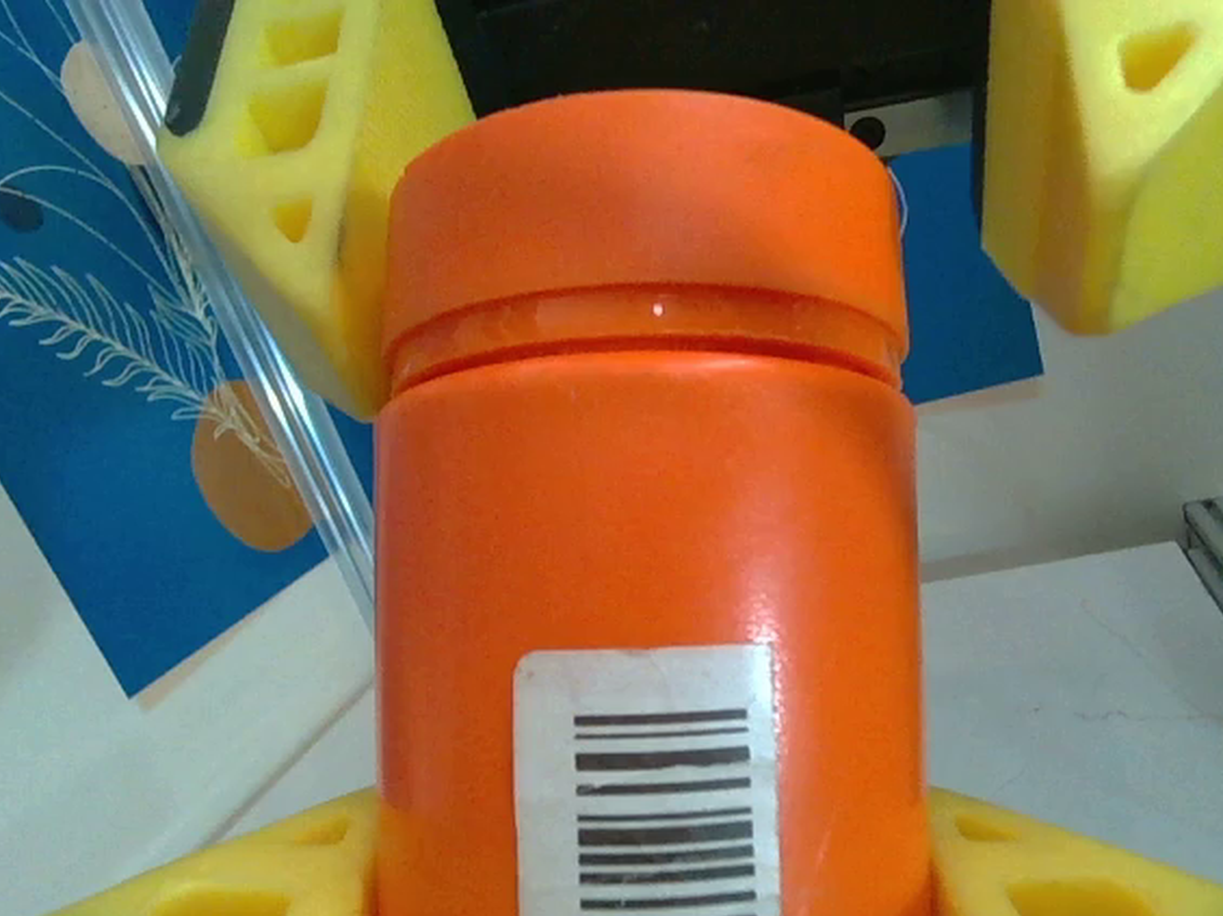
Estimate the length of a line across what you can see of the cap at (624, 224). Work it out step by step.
Actual size ≈ 4.3 cm
Edges: (391, 224), (897, 226)
Apparent size = √((897 - 391)² + (226 - 224)²) = 506 px
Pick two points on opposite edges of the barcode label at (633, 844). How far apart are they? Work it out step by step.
Actual size ≈ 1.9 cm
Edges: (517, 848), (779, 841)
Apparent size = √((779 - 517)² + (848 - 841)²) = 262 px
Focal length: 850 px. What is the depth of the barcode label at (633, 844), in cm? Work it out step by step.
Distance from the camera = focal length × actual size / apparent size = 850 × 1.9 / 262 = 6.2 cm
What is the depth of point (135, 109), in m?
0.720
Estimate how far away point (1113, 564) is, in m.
0.588
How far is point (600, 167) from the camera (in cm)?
6.1
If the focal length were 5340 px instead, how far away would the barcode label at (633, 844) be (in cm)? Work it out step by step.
Distance from the camera = focal length × actual size / apparent size = 5340 × 1.9 / 262 = 38.7 cm
